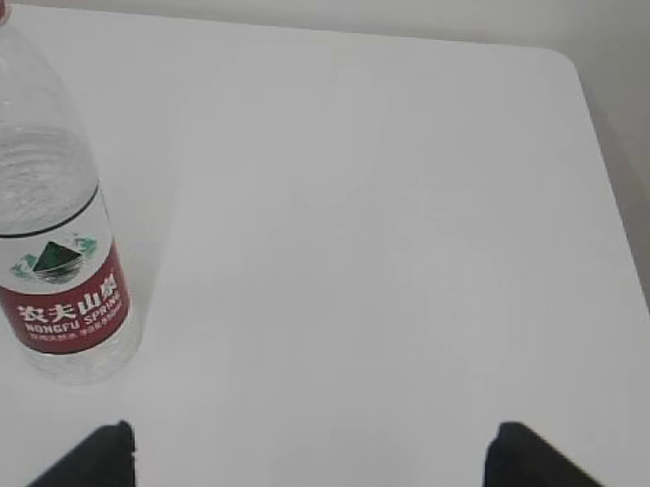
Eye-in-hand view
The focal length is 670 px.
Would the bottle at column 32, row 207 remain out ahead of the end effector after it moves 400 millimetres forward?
no

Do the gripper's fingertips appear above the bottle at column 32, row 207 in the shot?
no

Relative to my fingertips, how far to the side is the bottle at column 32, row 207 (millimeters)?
111 millimetres left

